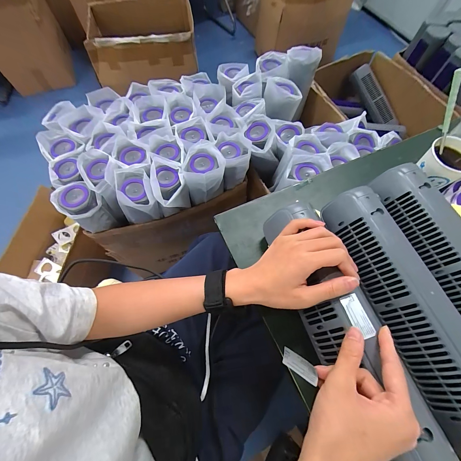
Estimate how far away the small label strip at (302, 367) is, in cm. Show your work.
Edge pixels: (283, 354), (318, 379)
True size ≈ 4.7 cm
Apparent size = √((318 - 283)² + (379 - 354)²) = 43 px
Focal length ≈ 230 px
Distance = focal length · true size / apparent size = 230 · 4.7 / 43 = 25.1 cm
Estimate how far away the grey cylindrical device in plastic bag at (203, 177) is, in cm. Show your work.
Edge pixels: (204, 142), (204, 202)
True size ≈ 16.3 cm
Apparent size = 202 - 142 = 60 px
Distance = focal length · true size / apparent size = 230 · 16.3 / 60 = 62.5 cm
